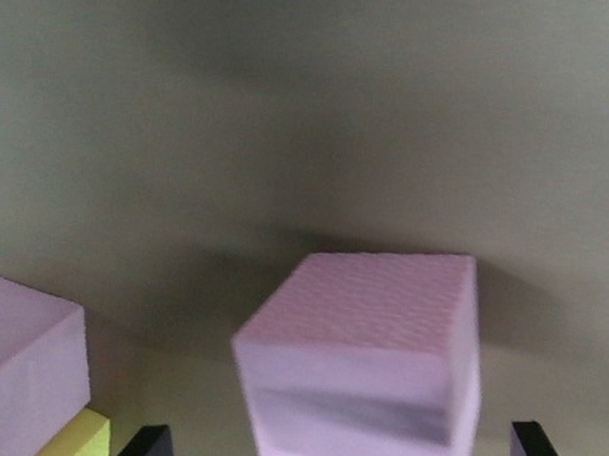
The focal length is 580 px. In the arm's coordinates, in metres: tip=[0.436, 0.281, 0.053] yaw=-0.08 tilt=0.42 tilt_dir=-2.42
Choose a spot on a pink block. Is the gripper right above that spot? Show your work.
Pink block: pixel (363, 382)
Where the gripper would land: (343, 431)
Gap right in the image ≈ 0.006 m
Gap up in the image ≈ 0.021 m
Image right, in the arm's axes = (cos(yaw), sin(yaw)) = (cos(-0.08), sin(-0.08)) = (0.997, -0.080)
Image up, in the arm's axes = (-sin(yaw), cos(yaw)) = (0.080, 0.997)
Move = gap right × image right + gap up × image up = 0.006 × (0.997, -0.080) + 0.021 × (0.080, 0.997) = (0.008, 0.020) m
Target = tip + move = (0.436, 0.281) + (0.008, 0.020) = (0.444, 0.301) m
Length of the move = √(0.008² + 0.020²) = 0.022 m
Lined up (within 0.02 m)? 0.022 ≥ 0.02, so no
